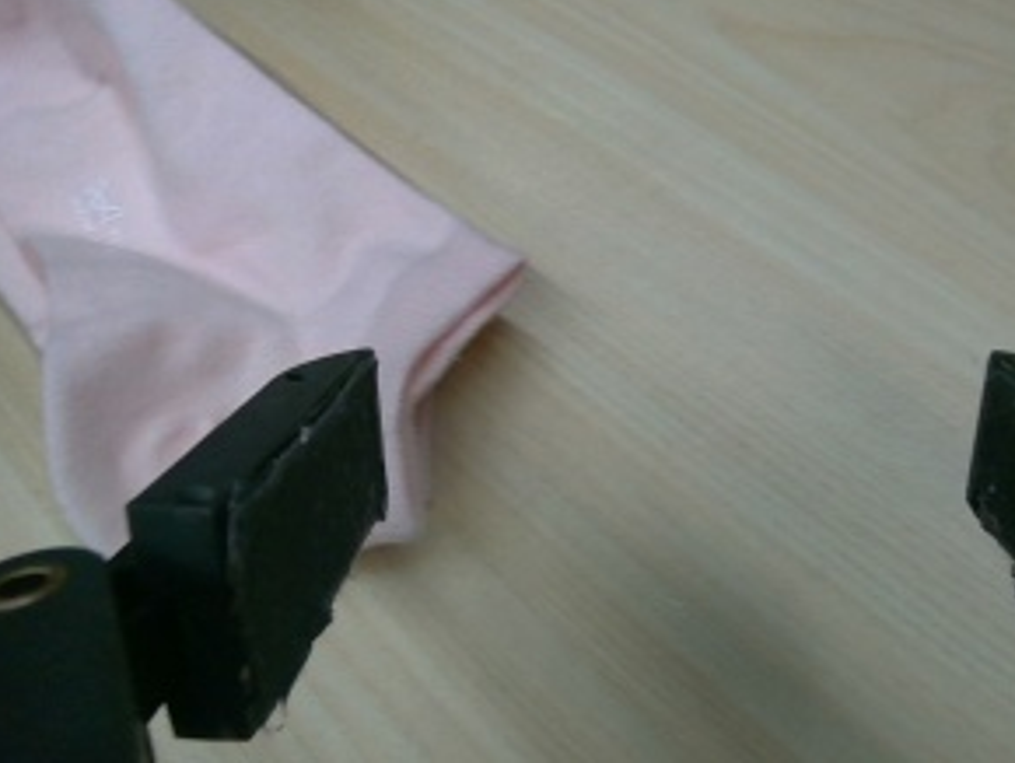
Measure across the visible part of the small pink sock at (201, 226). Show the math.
True size ≈ 9.2 cm
Opposite edges: (48, 432), (295, 101)
Apparent size = √((295 − 48)² + (432 − 101)²) = 413 px
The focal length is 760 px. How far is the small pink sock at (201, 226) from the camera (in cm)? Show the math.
Distance from the camera = focal length × true size / apparent size = 760 × 9.2 / 413 = 16.9 cm
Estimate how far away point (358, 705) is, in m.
0.14
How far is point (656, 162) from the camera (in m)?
0.19
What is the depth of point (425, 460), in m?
0.16
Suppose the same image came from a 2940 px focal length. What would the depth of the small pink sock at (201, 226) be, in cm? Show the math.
Distance from the camera = focal length × true size / apparent size = 2940 × 9.2 / 413 = 65.5 cm
